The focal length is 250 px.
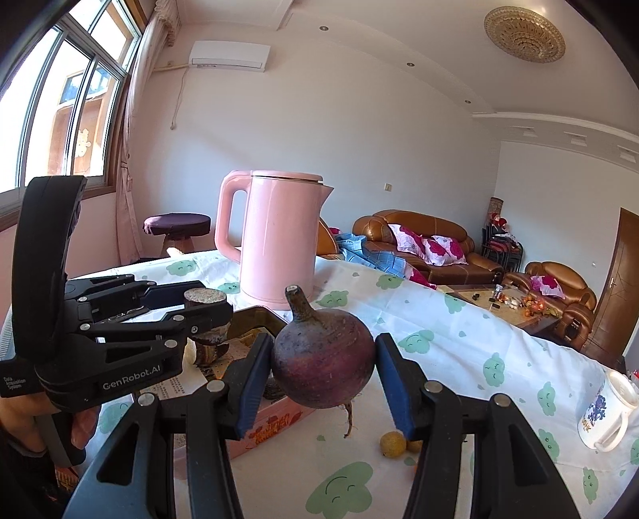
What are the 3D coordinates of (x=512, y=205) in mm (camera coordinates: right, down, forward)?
(3329, -1220, 3219)

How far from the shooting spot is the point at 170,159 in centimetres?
182.7

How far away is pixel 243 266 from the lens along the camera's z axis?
1.372ft

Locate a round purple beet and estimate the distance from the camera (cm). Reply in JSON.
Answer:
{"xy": [323, 361], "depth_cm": 9.2}

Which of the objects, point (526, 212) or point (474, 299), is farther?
point (526, 212)

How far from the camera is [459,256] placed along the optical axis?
2.694 metres

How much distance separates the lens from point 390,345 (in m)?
0.100

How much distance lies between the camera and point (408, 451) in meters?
0.180

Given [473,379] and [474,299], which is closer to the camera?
[473,379]

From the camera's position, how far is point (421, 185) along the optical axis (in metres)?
2.948

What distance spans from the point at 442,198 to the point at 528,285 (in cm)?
174.5

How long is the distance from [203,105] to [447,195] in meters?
3.358

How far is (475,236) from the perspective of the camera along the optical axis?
3680 mm

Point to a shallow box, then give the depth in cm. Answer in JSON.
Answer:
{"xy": [276, 425], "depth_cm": 18.2}

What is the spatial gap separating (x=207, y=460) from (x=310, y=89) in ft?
9.331

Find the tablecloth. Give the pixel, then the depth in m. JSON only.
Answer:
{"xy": [459, 351], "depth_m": 0.337}

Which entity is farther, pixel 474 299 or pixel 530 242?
pixel 530 242

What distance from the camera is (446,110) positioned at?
266.3cm

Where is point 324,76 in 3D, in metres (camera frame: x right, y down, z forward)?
(0.016, -2.169, 2.025)

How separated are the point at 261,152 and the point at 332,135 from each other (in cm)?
78.2
